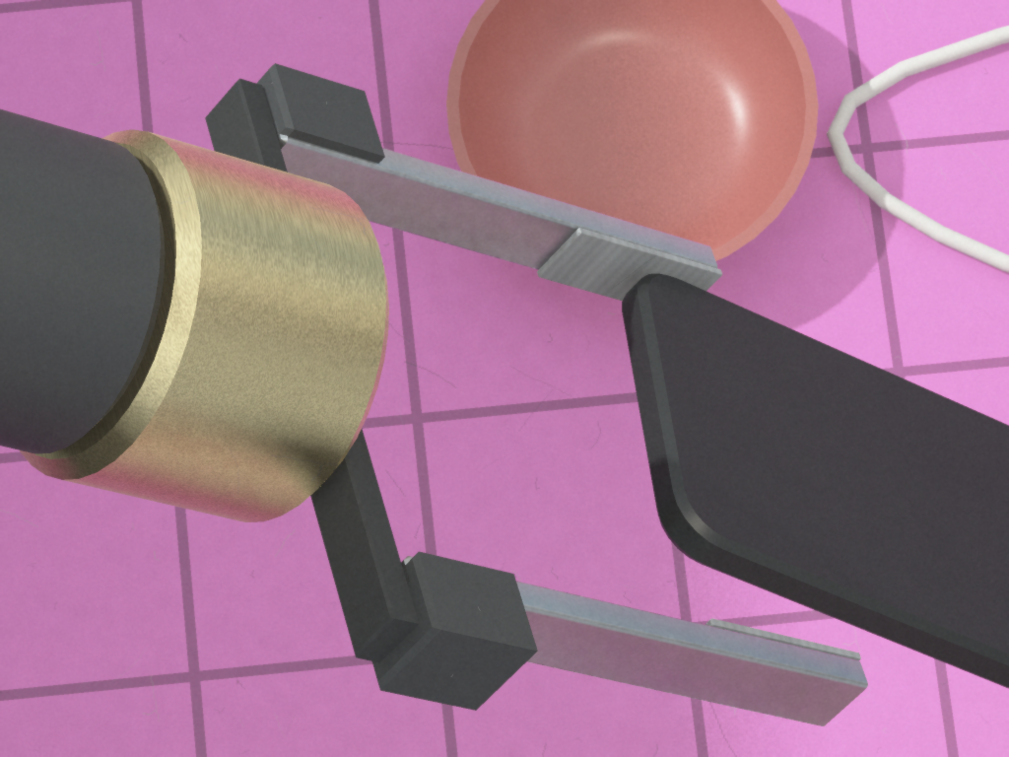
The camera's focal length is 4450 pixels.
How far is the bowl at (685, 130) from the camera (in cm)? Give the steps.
True size ≈ 8.9 cm
Edges: (448, 130), (816, 130)
Size in pixels = 816 - 448 = 368 px
Depth = focal length · true size / size in pixels = 4450 · 8.9 / 368 = 107.6 cm
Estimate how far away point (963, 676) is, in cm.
106.2
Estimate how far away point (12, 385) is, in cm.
71.2
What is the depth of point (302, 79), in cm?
80.7
